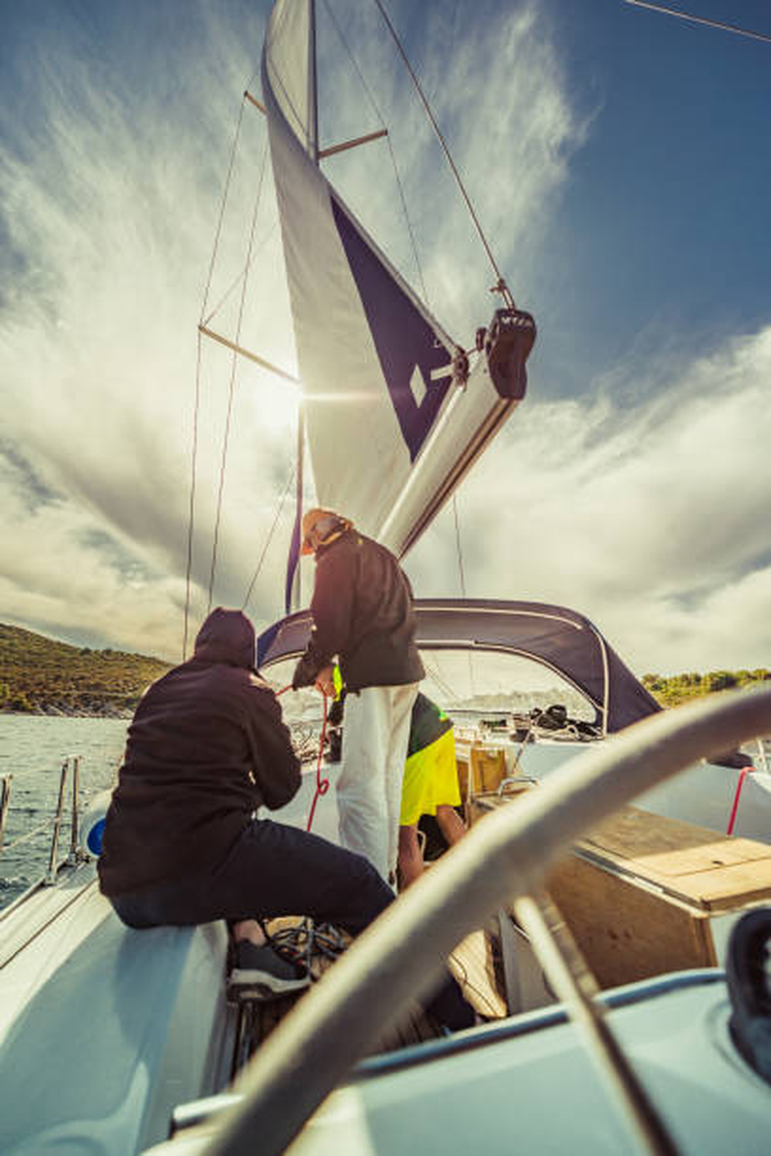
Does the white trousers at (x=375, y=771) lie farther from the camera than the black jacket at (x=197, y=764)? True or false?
true
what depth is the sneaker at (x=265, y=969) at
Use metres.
Estimated at 1.73m.
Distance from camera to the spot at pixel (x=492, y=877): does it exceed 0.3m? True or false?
true
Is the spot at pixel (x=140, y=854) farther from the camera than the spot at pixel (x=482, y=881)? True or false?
true
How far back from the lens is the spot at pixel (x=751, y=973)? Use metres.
0.83m from the camera.
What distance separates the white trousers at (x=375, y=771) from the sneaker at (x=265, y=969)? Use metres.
I'd say 0.78m.
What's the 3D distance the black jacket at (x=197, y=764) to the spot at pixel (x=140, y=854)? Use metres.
I'd say 0.26m.
